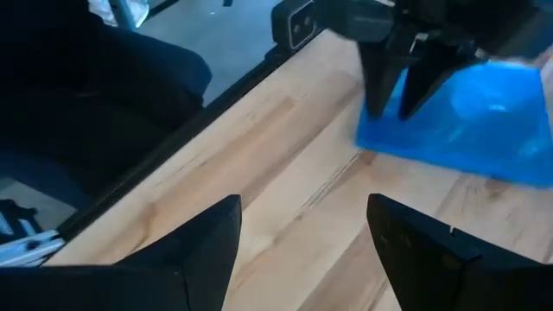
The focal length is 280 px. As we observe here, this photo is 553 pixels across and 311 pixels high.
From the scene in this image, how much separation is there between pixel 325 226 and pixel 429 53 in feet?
0.589

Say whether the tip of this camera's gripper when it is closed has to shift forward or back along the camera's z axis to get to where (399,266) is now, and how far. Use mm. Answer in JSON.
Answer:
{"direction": "back", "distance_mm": 27}

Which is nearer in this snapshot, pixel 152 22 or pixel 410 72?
pixel 410 72

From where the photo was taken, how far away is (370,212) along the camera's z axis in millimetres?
103

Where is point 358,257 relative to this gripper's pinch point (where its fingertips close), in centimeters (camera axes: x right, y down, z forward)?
(5.3, 6.4, 11.8)

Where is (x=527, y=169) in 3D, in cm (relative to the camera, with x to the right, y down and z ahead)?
(22.6, 1.2, 25.3)

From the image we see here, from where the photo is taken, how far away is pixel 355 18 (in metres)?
0.170

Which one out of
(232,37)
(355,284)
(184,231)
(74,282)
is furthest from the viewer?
(232,37)

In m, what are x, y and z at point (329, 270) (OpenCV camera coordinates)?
(0.040, 0.092, 0.224)

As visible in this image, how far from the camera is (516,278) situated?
46mm

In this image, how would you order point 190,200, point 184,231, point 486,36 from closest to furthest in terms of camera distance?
1. point 184,231
2. point 486,36
3. point 190,200

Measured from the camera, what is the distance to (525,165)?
0.836ft

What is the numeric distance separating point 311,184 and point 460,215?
0.130 metres

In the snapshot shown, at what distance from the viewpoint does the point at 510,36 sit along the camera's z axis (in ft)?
0.523

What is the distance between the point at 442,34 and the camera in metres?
0.213

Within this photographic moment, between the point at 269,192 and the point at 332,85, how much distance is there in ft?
0.467

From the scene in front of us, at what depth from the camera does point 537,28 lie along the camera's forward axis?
0.155m

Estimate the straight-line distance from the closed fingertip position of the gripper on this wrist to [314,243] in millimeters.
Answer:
138

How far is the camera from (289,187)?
260 mm

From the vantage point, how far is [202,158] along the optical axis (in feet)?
0.916

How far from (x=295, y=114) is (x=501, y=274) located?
258 millimetres

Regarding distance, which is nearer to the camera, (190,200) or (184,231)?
(184,231)

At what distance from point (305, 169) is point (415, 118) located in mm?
126

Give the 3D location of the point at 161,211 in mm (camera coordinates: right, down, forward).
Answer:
(-109, 50, 256)

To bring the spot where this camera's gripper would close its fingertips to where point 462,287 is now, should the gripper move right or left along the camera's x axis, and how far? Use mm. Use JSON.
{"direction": "right", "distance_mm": 28}
